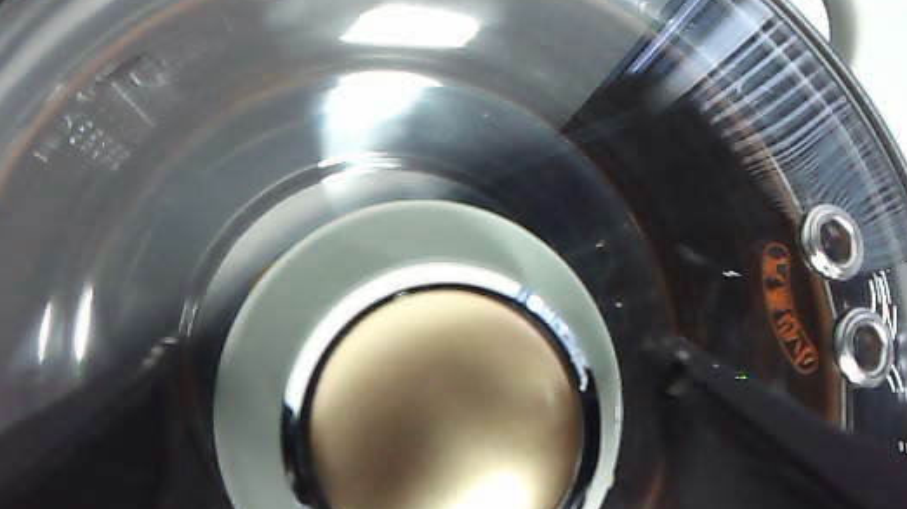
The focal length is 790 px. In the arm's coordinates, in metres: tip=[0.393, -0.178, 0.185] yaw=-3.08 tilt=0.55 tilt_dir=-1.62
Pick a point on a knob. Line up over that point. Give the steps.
Knob: at (445, 426)
Going straight down, the gripper lands at: (413, 358)
Gap right in the image ≈ 0.003 m
Gap up in the image ≈ -0.010 m
Image right, in the arm's axes = (cos(yaw), sin(yaw)) = (cos(-3.08), sin(-3.08)) = (-0.998, -0.062)
Image up, in the arm's axes = (-sin(yaw), cos(yaw)) = (0.062, -0.998)
Move = gap right × image right + gap up × image up = 0.003 × (-0.998, -0.062) + (-0.010) × (0.062, -0.998) = (-0.004, 0.010) m
New position = tip + move = (0.393, -0.178) + (-0.004, 0.010) = (0.389, -0.168) m
Length of the move = √((-0.004)² + 0.010²) = 0.011 m
Lined up before moving (within 0.02 m)? 0.011 < 0.02, so yes
